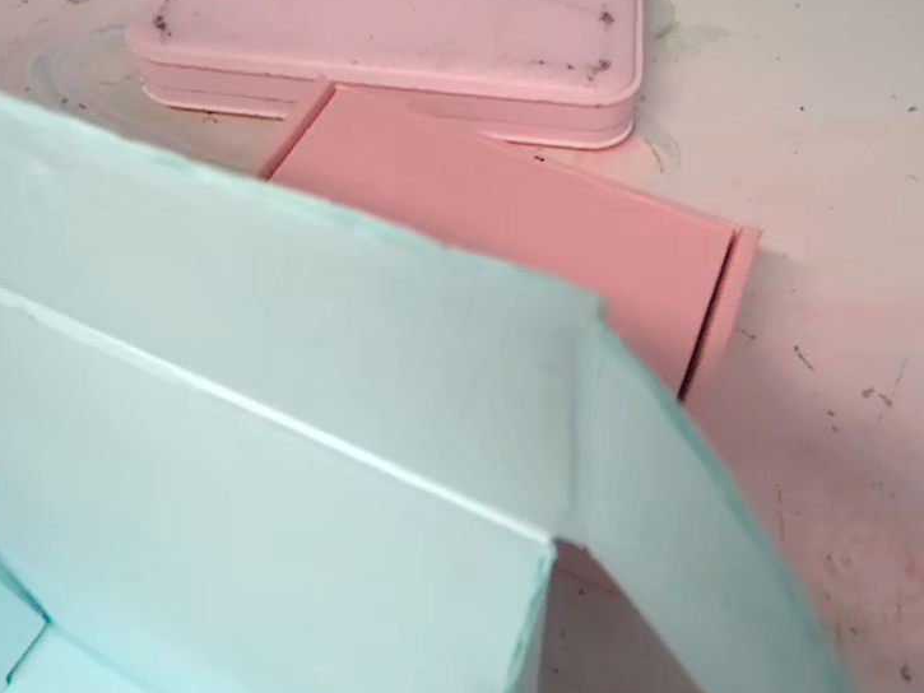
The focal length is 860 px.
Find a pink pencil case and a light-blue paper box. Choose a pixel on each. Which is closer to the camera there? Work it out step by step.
Pink pencil case: pixel (491, 28), depth ≈ 34.1 cm
Light-blue paper box: pixel (245, 432), depth ≈ 11.6 cm
Compare the depths: 11.6 < 34.1
Closer: light-blue paper box
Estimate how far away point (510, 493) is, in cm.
9.5
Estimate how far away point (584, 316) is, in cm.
7.5
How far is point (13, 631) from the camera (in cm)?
22.5
